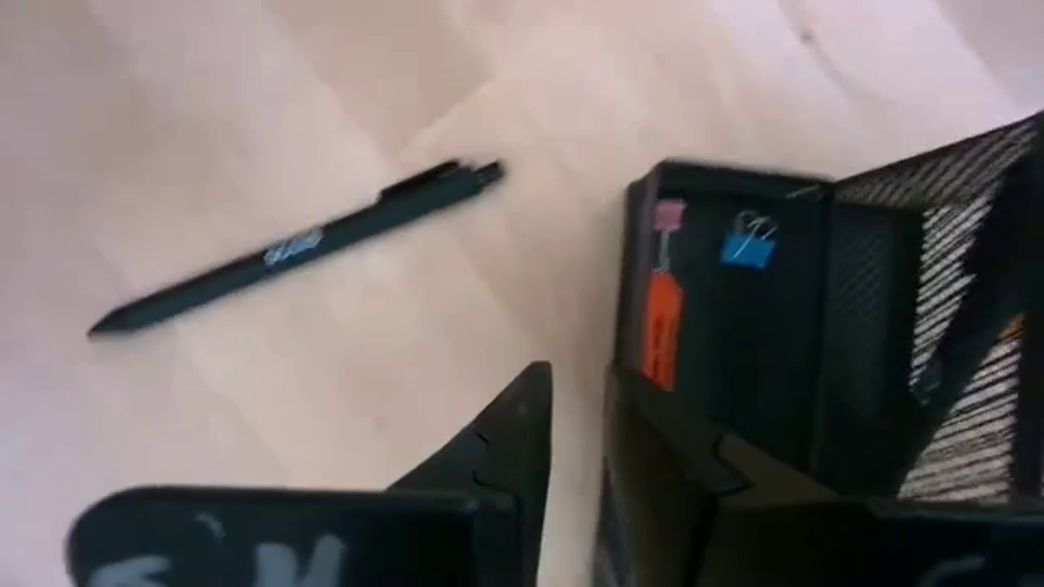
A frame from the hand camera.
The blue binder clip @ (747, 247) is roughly 16 mm across.
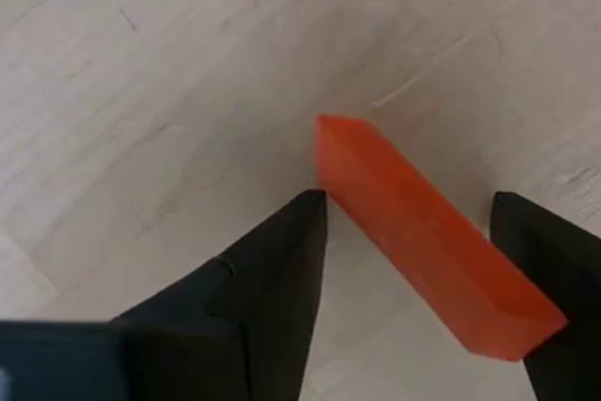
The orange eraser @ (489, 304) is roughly 13 mm across.
